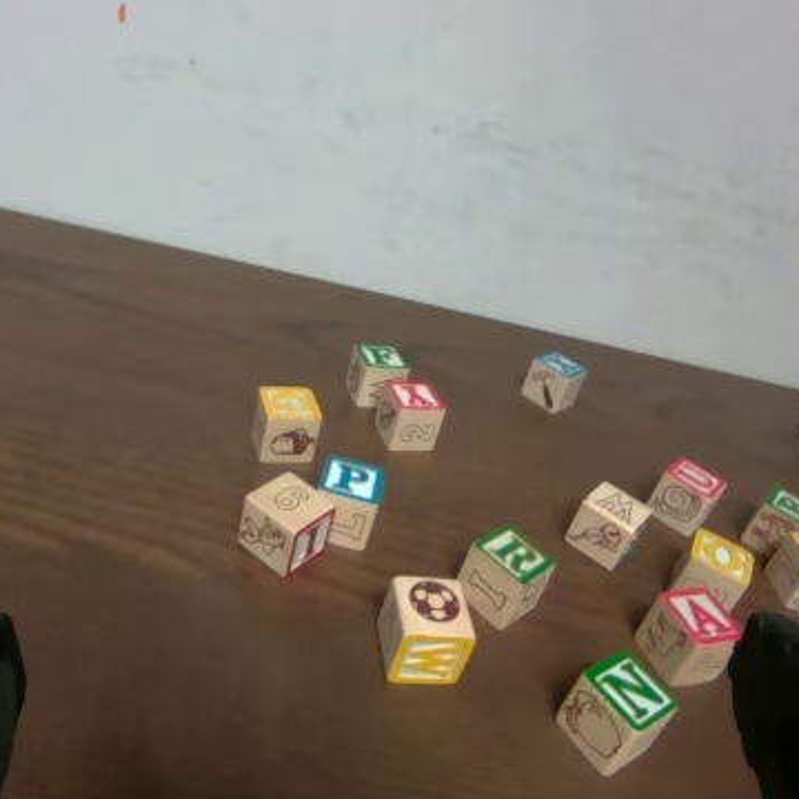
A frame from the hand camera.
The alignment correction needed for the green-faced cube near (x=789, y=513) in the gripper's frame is 9.5 inches right and 6.6 inches down.
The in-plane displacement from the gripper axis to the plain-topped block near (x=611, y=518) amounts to 4.9 inches right and 5.7 inches down.
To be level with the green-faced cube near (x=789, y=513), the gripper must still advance 10.7 inches.
